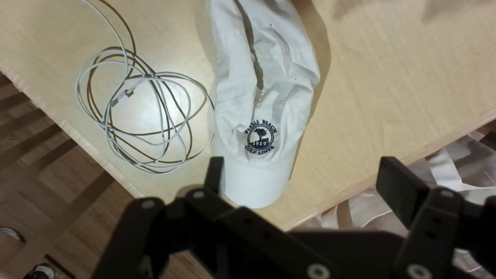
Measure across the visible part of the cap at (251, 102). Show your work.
Real span: about 12.2 cm
Edge pixels: (216, 104), (311, 100)
Span in pixels = sqrt((311 - 216)^2 + (104 - 100)^2) = 95 px
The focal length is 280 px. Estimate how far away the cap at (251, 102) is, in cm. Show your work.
Distance = focal length * real span / span in pixels = 280 * 12.2 / 95 = 36.0 cm
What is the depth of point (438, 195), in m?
0.117
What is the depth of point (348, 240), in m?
0.093
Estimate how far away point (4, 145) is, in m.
1.361
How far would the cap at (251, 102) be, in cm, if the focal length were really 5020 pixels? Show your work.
Distance = focal length * real span / span in pixels = 5020 * 12.2 / 95 = 644.7 cm
